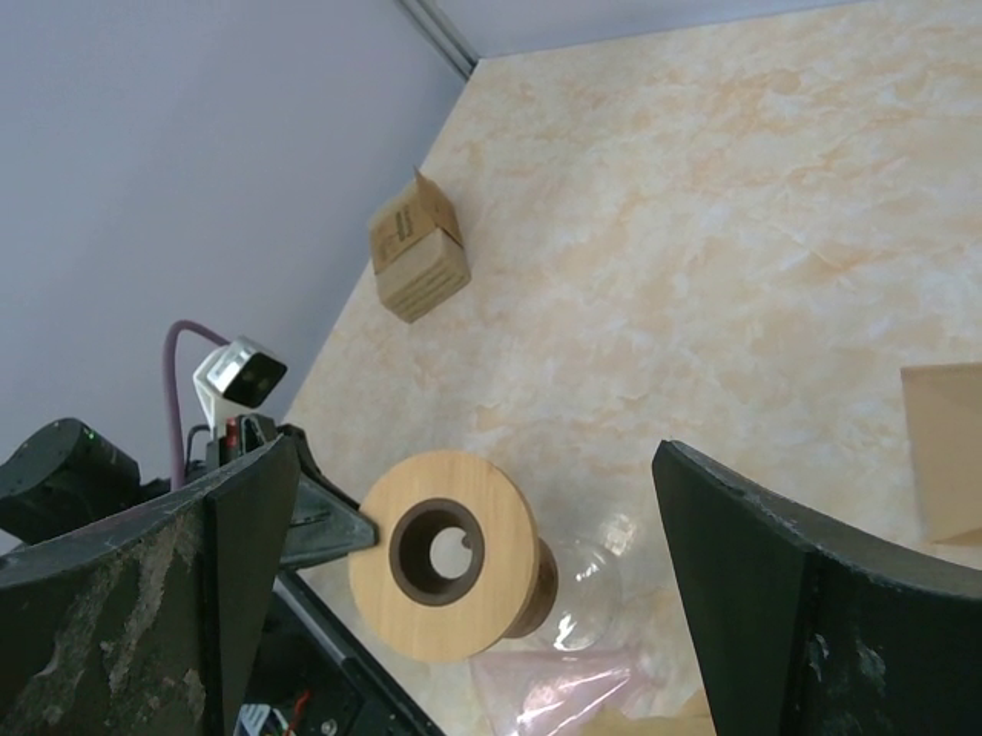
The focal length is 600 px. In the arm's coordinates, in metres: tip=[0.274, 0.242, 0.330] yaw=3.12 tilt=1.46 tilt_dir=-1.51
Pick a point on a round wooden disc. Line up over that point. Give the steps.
Round wooden disc: pixel (431, 629)
Where the gripper would land: (780, 629)
Offset right in the picture ≈ -0.157 m
Offset up in the picture ≈ -0.003 m
Picture right, in the arm's axes = (cos(yaw), sin(yaw)) = (cos(3.12), sin(3.12)) = (-1.000, 0.022)
Picture up, in the arm's axes = (-sin(yaw), cos(yaw)) = (-0.022, -1.000)
Move = offset right * picture right + offset up * picture up = -0.157 * (-1.000, 0.022) + (-0.003) * (-0.022, -1.000) = (0.157, 0.000) m
New position = tip + move = (0.274, 0.242) + (0.157, 0.000) = (0.431, 0.242) m
Distance to move = sqrt(0.157^2 + 0.000^2) = 0.157 m
Lined up to begin with (within 0.02 m)? 0.157 >= 0.02, so no
